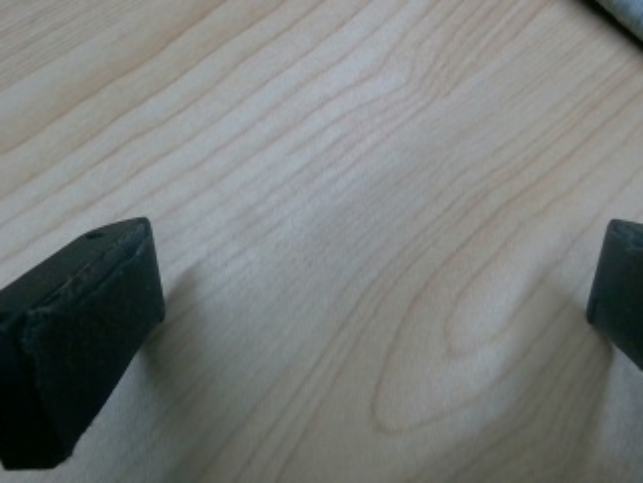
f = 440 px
From the look of it, the spot at (99, 365) is 7 centimeters from the camera.
The camera's distance to the spot at (97, 310) comes out to 7 centimeters.
Comparing how far the spot at (489, 139) and the spot at (366, 439) are from the camera, the farther is the spot at (489, 139).
The estimated depth of the spot at (461, 107) from the camera is 12 centimeters.
Comparing how far the spot at (485, 361) and the spot at (35, 49) are from the camera, the nearer is the spot at (485, 361).
The spot at (489, 139) and the spot at (485, 361) sit about 6 centimeters from each other.
